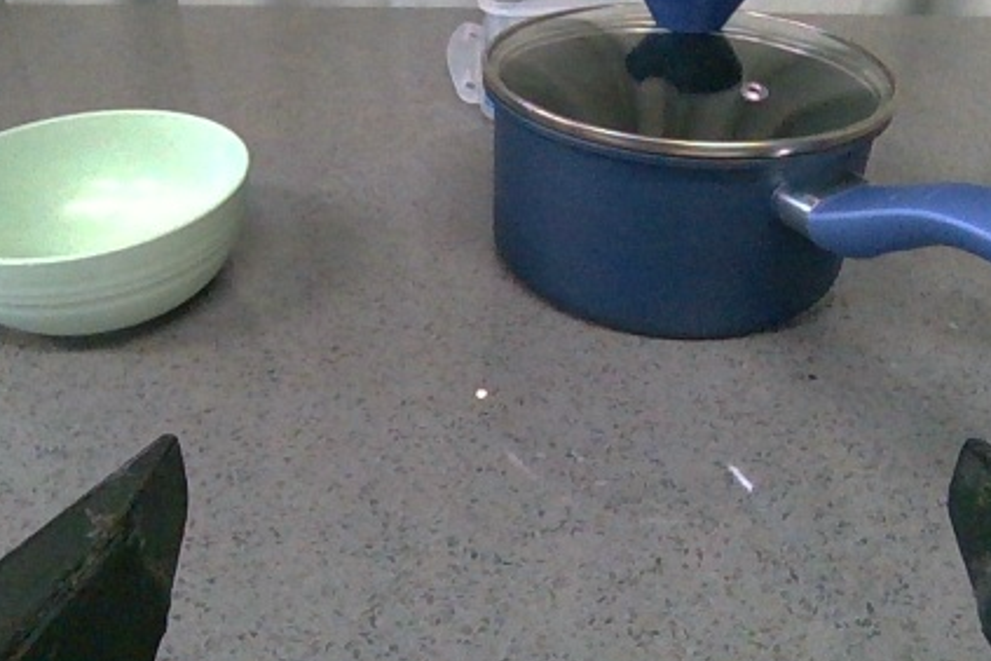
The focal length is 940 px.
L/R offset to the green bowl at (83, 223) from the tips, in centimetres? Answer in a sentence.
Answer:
To line the gripper up with the green bowl at (83, 223), it needs to move 19.1 cm to the left.
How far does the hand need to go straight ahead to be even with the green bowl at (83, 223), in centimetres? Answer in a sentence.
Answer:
The fingertips would draw level with the green bowl at (83, 223) after a forward move of 30.8 cm.
